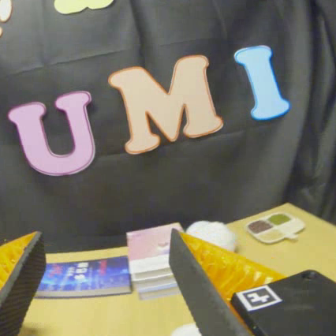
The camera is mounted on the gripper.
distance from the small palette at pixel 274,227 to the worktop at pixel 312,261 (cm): 20.7
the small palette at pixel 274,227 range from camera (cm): 74.1
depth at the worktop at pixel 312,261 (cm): 55.0
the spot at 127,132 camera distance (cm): 84.7
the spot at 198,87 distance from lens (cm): 86.0
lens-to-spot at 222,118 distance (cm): 89.6
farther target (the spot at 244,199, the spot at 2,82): spot at 244,199
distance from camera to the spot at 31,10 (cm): 70.4
